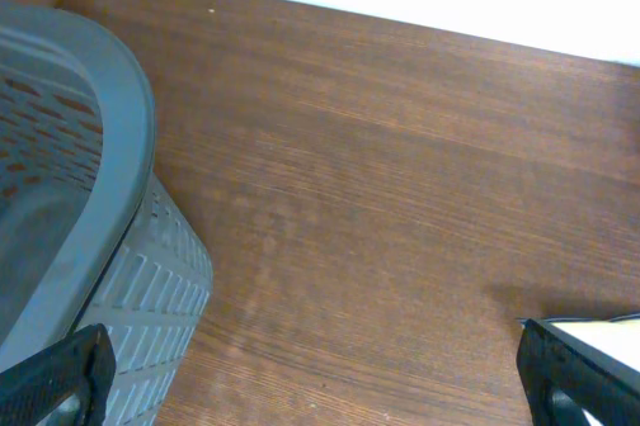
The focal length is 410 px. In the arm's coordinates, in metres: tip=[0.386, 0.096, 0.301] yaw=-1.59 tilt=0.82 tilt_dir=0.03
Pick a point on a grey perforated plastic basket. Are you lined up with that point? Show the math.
Grey perforated plastic basket: pixel (27, 160)
Spot straight below the gripper: (336, 353)
Error right in the picture ≈ -0.280 m
Error up in the picture ≈ 0.163 m
Picture right, in the arm's axes = (cos(yaw), sin(yaw)) = (cos(-1.59), sin(-1.59)) = (-0.019, -1.000)
Picture up, in the arm's axes = (-sin(yaw), cos(yaw)) = (1.000, -0.019)
Move = error right × picture right + error up × picture up = -0.280 × (-0.019, -1.000) + 0.163 × (1.000, -0.019) = (0.168, 0.277) m
New position = tip + move = (0.386, 0.096) + (0.168, 0.277) = (0.554, 0.373) m
Distance to move = √(0.168² + 0.277²) = 0.324 m
Lined up (within 0.02 m)? 0.324 ≥ 0.02, so no
